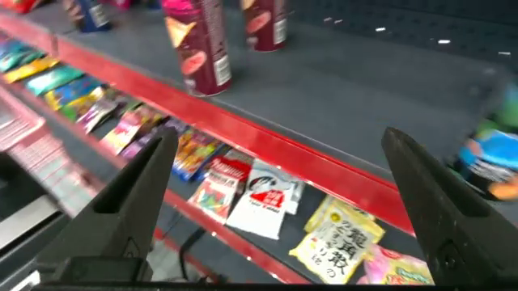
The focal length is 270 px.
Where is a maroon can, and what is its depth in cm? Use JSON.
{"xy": [195, 15], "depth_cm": 28.3}
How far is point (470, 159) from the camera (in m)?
0.220
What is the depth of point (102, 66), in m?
0.483
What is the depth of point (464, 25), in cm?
39.0
